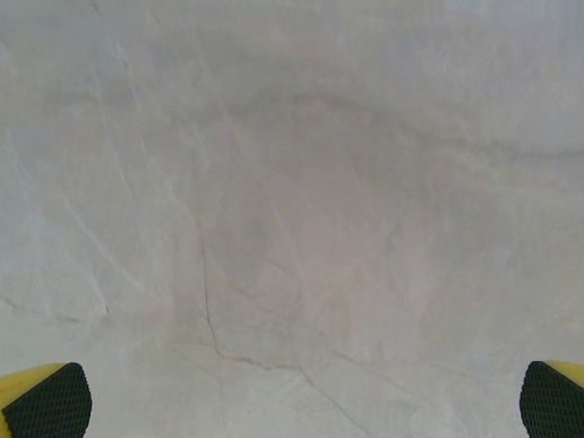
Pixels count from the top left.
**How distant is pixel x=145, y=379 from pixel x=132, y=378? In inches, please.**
Roughly 0.2 in.

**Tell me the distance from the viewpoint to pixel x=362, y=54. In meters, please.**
The depth is 0.201 m.

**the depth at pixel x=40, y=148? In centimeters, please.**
That's 18.0 cm.

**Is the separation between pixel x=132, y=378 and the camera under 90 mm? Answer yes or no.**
No.

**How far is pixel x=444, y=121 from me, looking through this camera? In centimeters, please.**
It's about 20.4 cm away.

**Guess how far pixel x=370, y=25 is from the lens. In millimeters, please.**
It's roughly 202 mm from the lens.

